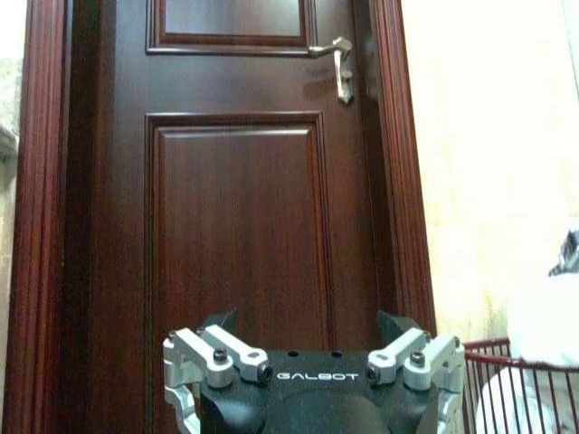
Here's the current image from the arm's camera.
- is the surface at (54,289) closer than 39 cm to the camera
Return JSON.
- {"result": false}
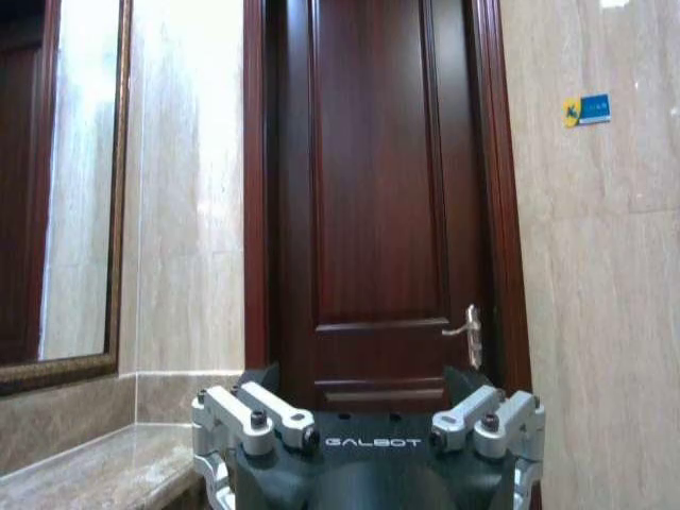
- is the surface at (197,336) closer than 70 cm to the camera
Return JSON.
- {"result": false}
